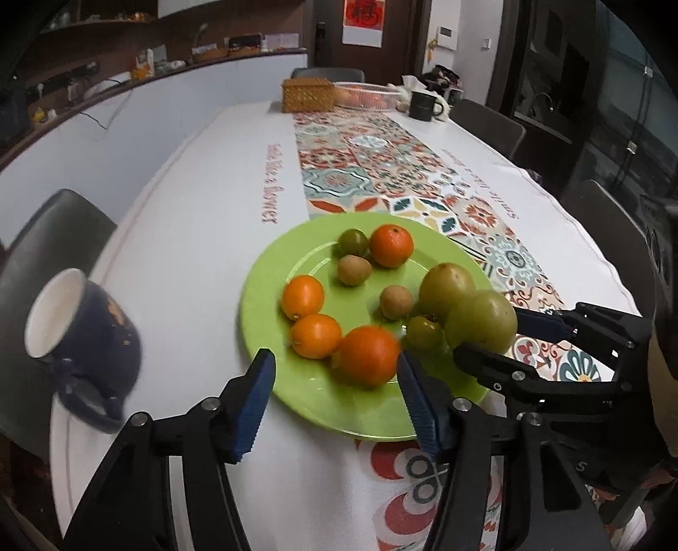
pixel [323, 114]-pixel [386, 281] closer to camera:
pixel [386, 281]
the big mandarin at [368, 355]-the green plate at [271, 271] closer to camera:
big mandarin
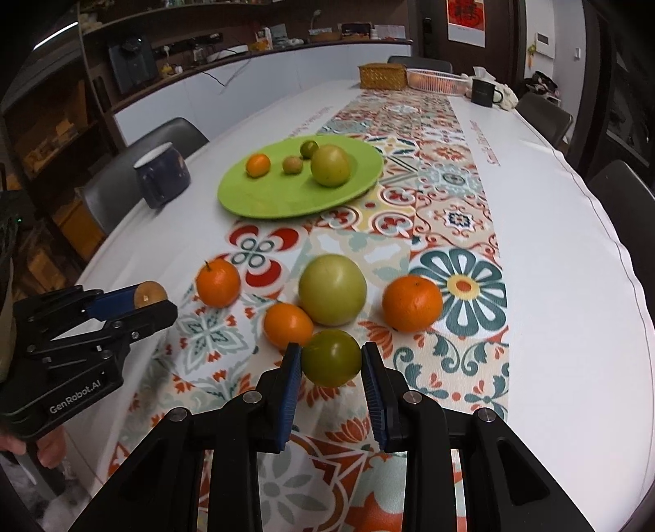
pixel [443, 253]-the small green fruit at [331, 364] closer to camera:
small green fruit at [331, 364]
pixel [516, 234]-pixel [293, 385] closer to camera:
pixel [293, 385]
